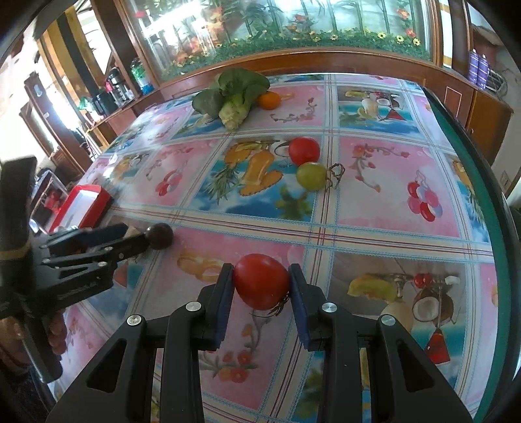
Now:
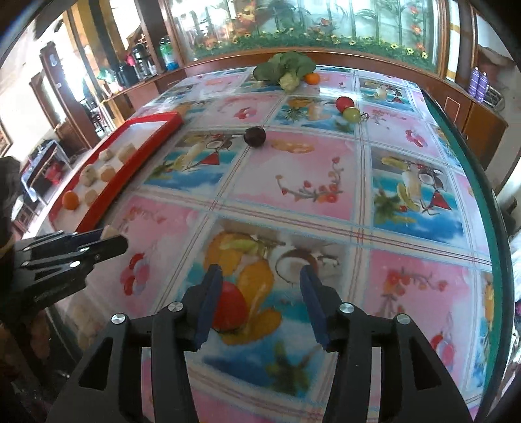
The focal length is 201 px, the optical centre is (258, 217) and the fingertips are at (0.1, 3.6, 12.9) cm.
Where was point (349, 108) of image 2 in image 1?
[306, 164]
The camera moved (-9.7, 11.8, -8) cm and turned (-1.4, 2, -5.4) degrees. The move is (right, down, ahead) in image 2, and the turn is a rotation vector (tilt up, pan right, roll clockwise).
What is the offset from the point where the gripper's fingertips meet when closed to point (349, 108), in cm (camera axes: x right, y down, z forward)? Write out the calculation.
In image 1: (306, 164)
Lens distortion: too large to triangulate
Depth by eye ≈ 24.5 cm
Right of the camera ≈ 13.5 cm
Down from the camera ≈ -16.2 cm
Offset = (right, down, depth) - fingertips = (13.5, -16.2, 24.5) - (0.1, 3.6, 12.9) = (13.4, -19.8, 11.6) cm
Between the fingers? no
